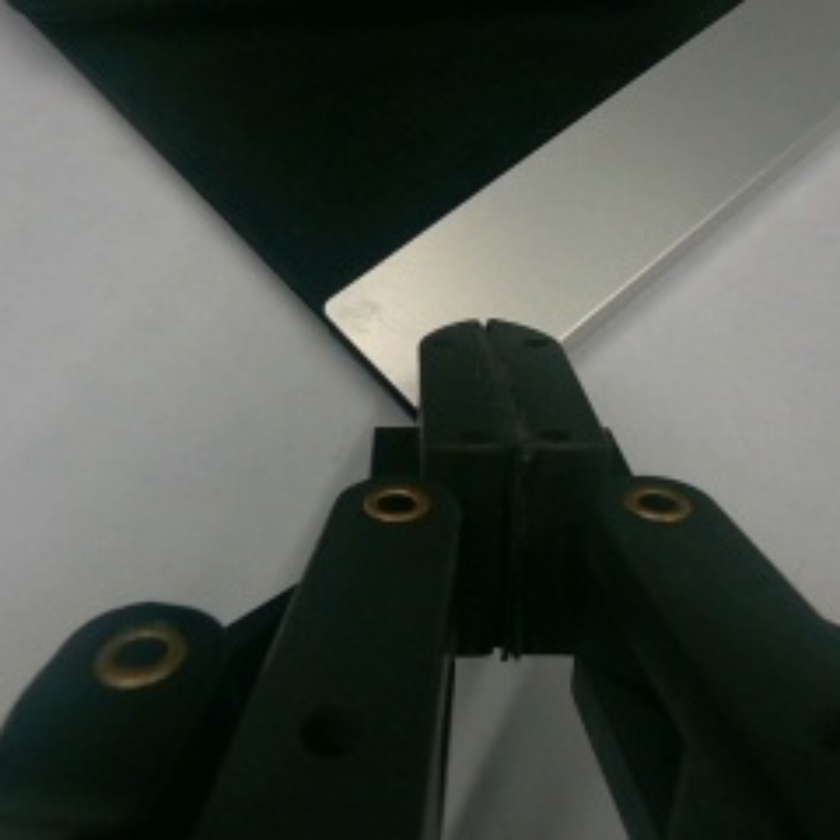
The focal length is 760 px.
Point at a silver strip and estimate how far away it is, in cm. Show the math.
Pixel: (635, 180)
Edge pixels: (606, 99), (700, 230)
Apparent size = sqrt((700 - 606)^2 + (230 - 99)^2) = 161 px
Physical size ≈ 2.9 cm
Distance from the camera = focal length * physical size / apparent size = 760 * 2.9 / 161 = 13.7 cm
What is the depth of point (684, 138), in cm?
13.5
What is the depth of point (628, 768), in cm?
7.0
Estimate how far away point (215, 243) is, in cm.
12.9
